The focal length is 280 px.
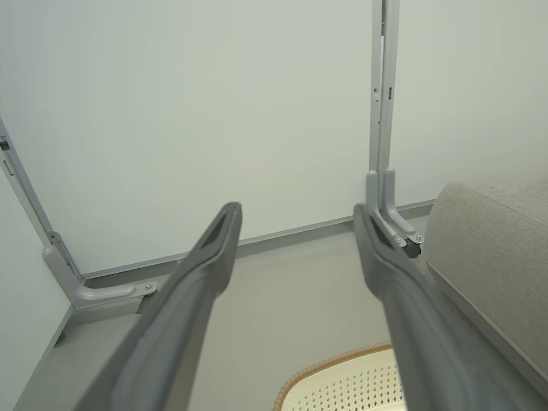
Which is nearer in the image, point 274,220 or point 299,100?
point 299,100

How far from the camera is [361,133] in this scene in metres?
0.848

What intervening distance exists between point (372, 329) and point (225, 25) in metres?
0.804

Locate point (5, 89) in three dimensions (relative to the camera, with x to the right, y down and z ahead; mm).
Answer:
(-594, -257, 609)

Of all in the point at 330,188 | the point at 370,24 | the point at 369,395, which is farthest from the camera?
the point at 330,188

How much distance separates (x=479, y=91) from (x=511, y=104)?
174 mm

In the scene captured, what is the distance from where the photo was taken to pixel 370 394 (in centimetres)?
49.5

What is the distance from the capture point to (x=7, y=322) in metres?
0.523

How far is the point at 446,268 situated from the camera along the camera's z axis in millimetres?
602

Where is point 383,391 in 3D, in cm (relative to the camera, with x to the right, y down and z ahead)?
(19.9, 33.8, 49.6)

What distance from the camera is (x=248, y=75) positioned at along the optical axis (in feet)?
2.333

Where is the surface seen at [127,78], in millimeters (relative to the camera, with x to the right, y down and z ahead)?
(-344, -299, 655)

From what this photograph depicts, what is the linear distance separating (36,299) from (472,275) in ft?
2.984

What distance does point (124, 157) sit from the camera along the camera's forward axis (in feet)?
2.392

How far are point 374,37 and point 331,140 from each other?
303mm

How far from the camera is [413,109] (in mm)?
849

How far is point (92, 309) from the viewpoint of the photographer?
74.9cm

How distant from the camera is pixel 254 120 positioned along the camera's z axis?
762mm

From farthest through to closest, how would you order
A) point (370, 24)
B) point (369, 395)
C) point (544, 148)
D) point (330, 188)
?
point (544, 148), point (330, 188), point (370, 24), point (369, 395)

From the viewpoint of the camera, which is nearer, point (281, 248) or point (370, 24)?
point (370, 24)

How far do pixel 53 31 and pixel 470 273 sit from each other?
3.284ft

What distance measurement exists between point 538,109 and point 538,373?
100.8cm

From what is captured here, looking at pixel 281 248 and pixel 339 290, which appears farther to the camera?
pixel 281 248
